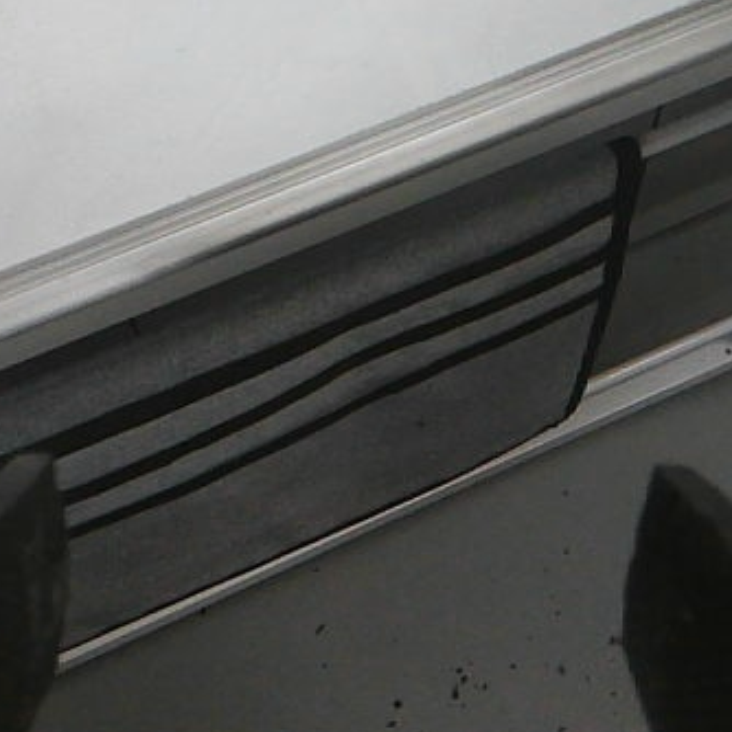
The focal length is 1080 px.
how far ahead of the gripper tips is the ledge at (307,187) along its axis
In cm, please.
21.4 cm in the pointing direction.
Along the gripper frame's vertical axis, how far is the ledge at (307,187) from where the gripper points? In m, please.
Shift 0.031 m down.
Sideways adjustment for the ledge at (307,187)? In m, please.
0.010 m to the left.
